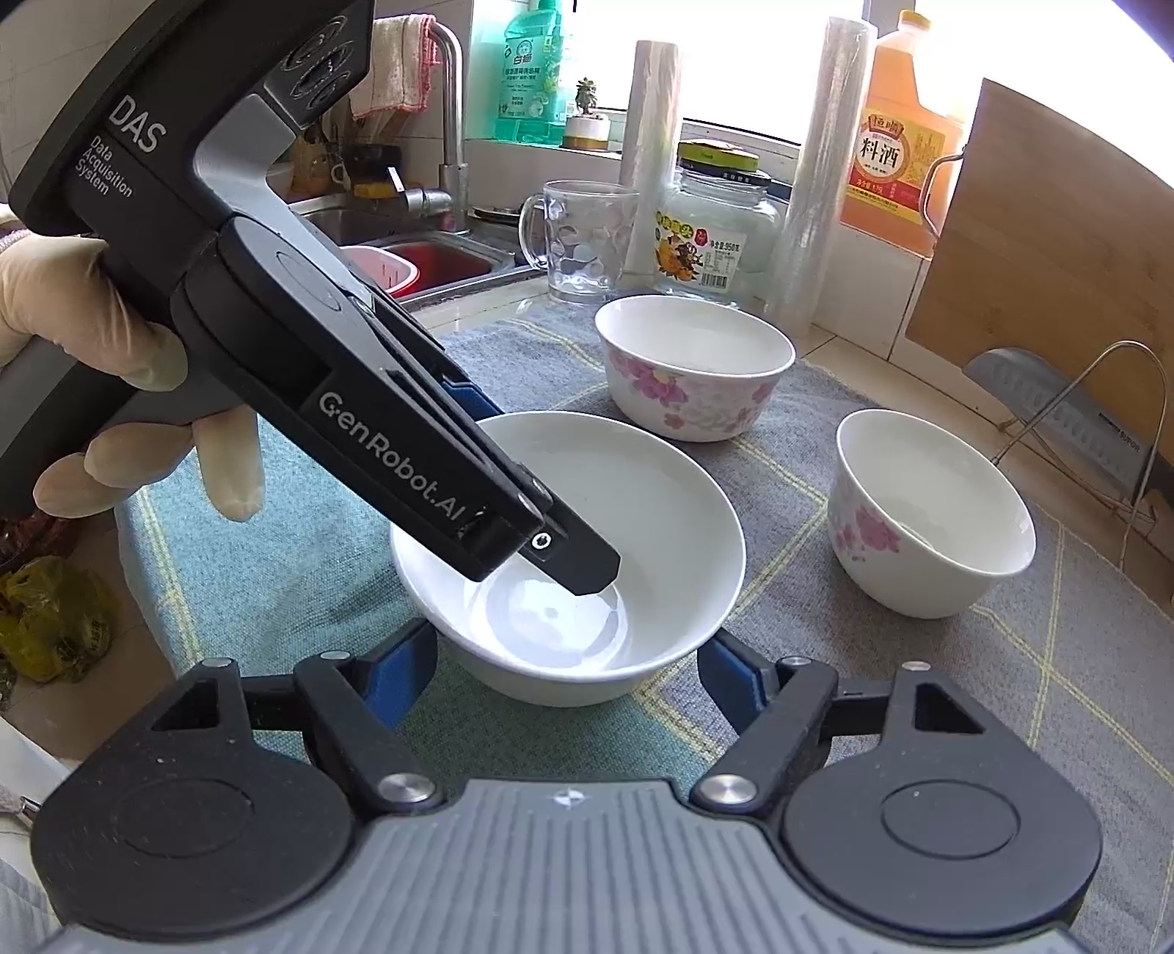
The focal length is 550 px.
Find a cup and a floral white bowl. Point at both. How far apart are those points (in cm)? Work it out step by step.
Cup: pixel (588, 216), depth ~ 38.0 cm
Floral white bowl: pixel (698, 343), depth ~ 32.4 cm
Gap in the image plane ~ 13.6 cm
Depth gap = 38.0 - 32.4 = 5.6 cm
Straight-line distance = sqrt(gap in the image plane**2 + depth gap**2) = sqrt(13.6**2 + 5.6**2) = 14.7 cm
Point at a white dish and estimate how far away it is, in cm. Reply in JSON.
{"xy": [927, 525], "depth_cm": 23.9}
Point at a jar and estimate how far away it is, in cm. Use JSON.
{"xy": [719, 227], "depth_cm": 39.8}
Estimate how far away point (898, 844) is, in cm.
4.0
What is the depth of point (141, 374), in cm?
8.9
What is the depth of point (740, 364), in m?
0.31
